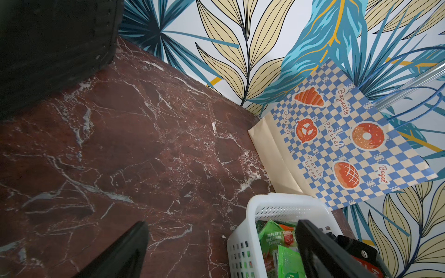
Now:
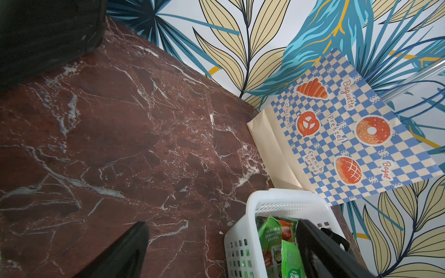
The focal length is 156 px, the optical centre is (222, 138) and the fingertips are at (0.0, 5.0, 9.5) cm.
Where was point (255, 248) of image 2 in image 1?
[256, 249]
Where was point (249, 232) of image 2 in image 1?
[250, 234]
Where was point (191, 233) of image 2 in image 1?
[195, 236]
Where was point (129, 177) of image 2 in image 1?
[137, 183]
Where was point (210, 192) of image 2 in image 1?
[213, 197]
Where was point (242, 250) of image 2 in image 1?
[243, 252]
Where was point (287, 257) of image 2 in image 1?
[284, 262]
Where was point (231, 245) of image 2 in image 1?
[233, 248]
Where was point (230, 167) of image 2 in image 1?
[232, 173]
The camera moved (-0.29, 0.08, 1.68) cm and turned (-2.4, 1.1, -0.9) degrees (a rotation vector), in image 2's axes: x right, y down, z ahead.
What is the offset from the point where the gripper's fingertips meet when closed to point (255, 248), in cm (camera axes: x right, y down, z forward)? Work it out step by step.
Match in image 1: (256, 249)
Lens distortion: small
Corrected for the turn = (256, 249) rotated by (2.4, -1.1, 0.9) degrees = (250, 240)
Disparity in y = 240 - 248 = -8 px, too small to triangulate
Depth ~ 17.0 cm
Right of the camera ~ 3.7 cm
Down from the camera ~ 11.3 cm
From the fingertips = (right, down, depth) - fingertips = (3.7, 11.3, 17.0) - (0.0, 5.0, 9.5) = (3.7, 6.3, 7.5) cm
If I closed now, would that point be between the fingertips? no
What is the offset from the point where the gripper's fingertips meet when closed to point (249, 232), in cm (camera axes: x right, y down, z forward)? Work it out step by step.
Match in image 1: (250, 234)
Lens distortion: small
Corrected for the turn = (250, 234) rotated by (2.4, -1.1, 0.9) degrees = (245, 225)
Disparity in y = 225 - 232 = -7 px, too small to triangulate
Depth ~ 17.8 cm
Right of the camera ~ 3.2 cm
Down from the camera ~ 10.1 cm
From the fingertips = (right, down, depth) - fingertips = (3.2, 10.1, 17.8) - (0.0, 5.0, 9.5) = (3.2, 5.1, 8.3) cm
If I closed now, would that point be between the fingertips? no
